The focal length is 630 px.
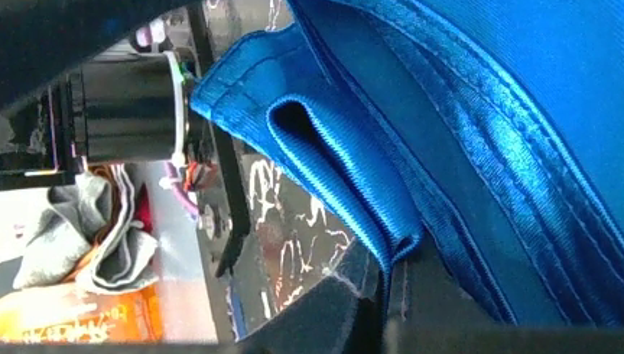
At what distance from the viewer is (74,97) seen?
348 millimetres

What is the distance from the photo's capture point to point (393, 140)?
135mm

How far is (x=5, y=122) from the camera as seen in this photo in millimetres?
314

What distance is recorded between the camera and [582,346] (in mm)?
31

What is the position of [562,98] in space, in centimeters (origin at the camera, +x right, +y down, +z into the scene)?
(4.1, -1.3, 9.8)

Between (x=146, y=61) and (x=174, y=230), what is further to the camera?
(x=174, y=230)

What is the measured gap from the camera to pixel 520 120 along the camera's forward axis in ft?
0.354

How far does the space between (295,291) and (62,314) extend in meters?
0.464

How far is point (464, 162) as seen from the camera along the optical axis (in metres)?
0.124

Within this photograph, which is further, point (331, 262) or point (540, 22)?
point (331, 262)

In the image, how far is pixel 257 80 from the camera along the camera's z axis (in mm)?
146

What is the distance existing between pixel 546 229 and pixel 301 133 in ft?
0.171

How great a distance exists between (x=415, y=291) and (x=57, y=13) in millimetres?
68

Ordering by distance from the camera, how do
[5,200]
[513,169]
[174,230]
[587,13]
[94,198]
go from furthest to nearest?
1. [5,200]
2. [94,198]
3. [174,230]
4. [513,169]
5. [587,13]

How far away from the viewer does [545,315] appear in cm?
10.7

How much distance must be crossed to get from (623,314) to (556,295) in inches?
0.55

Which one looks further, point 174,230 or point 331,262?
point 174,230

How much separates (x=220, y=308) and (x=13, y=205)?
0.387m

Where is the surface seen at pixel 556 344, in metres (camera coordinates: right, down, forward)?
(0.013, 0.009, 0.032)

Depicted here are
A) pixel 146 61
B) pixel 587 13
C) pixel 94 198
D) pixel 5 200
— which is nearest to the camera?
pixel 587 13

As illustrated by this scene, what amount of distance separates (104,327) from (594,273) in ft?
2.048

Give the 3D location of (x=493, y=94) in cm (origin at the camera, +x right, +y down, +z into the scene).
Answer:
(3.4, -1.6, 11.4)

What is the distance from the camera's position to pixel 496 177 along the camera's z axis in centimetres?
11.5
